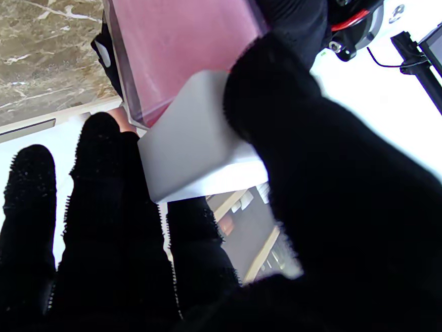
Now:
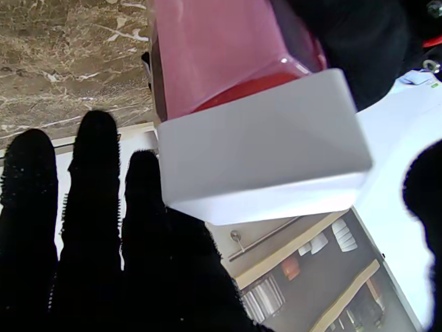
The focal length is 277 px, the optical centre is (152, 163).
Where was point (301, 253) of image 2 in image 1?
[233, 210]
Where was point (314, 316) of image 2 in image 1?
[249, 261]
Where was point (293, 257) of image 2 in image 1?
[227, 215]
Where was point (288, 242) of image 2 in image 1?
[223, 202]
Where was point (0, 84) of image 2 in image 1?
out of view
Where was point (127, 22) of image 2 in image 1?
out of view
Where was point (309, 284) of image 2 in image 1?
[244, 236]
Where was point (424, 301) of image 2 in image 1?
hidden
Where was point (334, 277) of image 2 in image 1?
[262, 226]
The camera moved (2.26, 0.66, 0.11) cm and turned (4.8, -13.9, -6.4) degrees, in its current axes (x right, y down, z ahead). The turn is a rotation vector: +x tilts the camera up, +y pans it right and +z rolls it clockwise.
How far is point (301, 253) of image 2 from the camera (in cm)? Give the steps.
Same point in image 1: (233, 210)
Lens distortion: small
Without the rotation = (233, 210) rotated by (-4.8, 13.9, 6.4) degrees = (308, 255)
Parallax in x = 308 − 301 = 7 px, too small to triangulate
Depth by eye ≈ 77.9 cm
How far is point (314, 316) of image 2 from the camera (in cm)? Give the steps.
Same point in image 1: (249, 261)
Lens distortion: small
Without the rotation = (249, 261) rotated by (-4.8, 13.9, 6.4) degrees = (323, 319)
Parallax in x = 323 − 314 = 9 px, too small to triangulate
Depth by eye ≈ 71.3 cm
